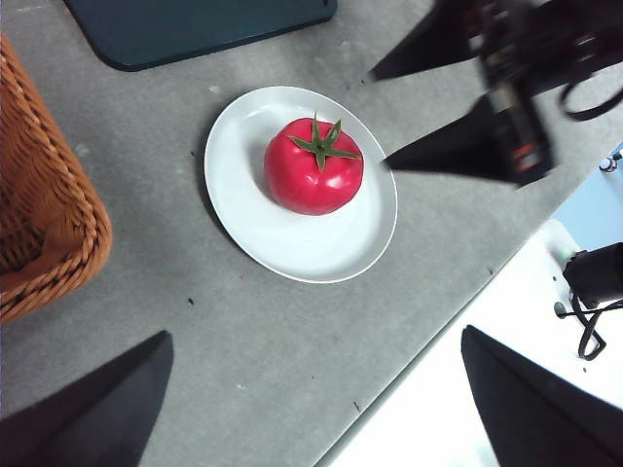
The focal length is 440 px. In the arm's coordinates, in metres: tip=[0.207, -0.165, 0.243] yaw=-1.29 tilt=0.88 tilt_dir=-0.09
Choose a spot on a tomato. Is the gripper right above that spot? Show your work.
Tomato: pixel (312, 161)
Spot straight below the gripper: (191, 402)
Error right in the picture ~ 0.062 m
Error up in the picture ~ 0.175 m
Picture right, in the arm's axes = (cos(yaw), sin(yaw)) = (cos(-1.29), sin(-1.29)) = (0.277, -0.961)
Picture up, in the arm's axes = (-sin(yaw), cos(yaw)) = (0.961, 0.277)
Move = error right * picture right + error up * picture up = 0.062 * (0.277, -0.961) + 0.175 * (0.961, 0.277) = (0.185, -0.011) m
New position = tip + move = (0.207, -0.165) + (0.185, -0.011) = (0.392, -0.176) m
Distance to move = sqrt(0.185**2 + (-0.011)**2) = 0.185 m
Lined up (within 0.02 m)? 0.185 >= 0.02, so no
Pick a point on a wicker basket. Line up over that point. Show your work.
Wicker basket: pixel (54, 224)
Spot straight below the gripper: (191, 402)
Error right in the picture ~ -0.102 m
Error up in the picture ~ 0.098 m
Picture right, in the arm's axes = (cos(yaw), sin(yaw)) = (cos(-1.29), sin(-1.29)) = (0.277, -0.961)
Picture up, in the arm's axes = (-sin(yaw), cos(yaw)) = (0.961, 0.277)
Move = error right * picture right + error up * picture up = -0.102 * (0.277, -0.961) + 0.098 * (0.961, 0.277) = (0.066, 0.125) m
New position = tip + move = (0.207, -0.165) + (0.066, 0.125) = (0.273, -0.040) m
Distance to move = sqrt(0.066**2 + 0.125**2) = 0.141 m
Lined up to begin with (within 0.02 m)? 0.141 >= 0.02, so no
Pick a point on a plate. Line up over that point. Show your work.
Plate: pixel (327, 248)
Spot straight below the gripper: (191, 402)
Error right in the picture ~ 0.102 m
Error up in the picture ~ 0.131 m
Picture right, in the arm's axes = (cos(yaw), sin(yaw)) = (cos(-1.29), sin(-1.29)) = (0.277, -0.961)
Picture up, in the arm's axes = (-sin(yaw), cos(yaw)) = (0.961, 0.277)
Move = error right * picture right + error up * picture up = 0.102 * (0.277, -0.961) + 0.131 * (0.961, 0.277) = (0.154, -0.062) m
New position = tip + move = (0.207, -0.165) + (0.154, -0.062) = (0.361, -0.227) m
Distance to move = sqrt(0.154**2 + (-0.062)**2) = 0.166 m
Lined up to begin with (within 0.02 m)? 0.166 >= 0.02, so no
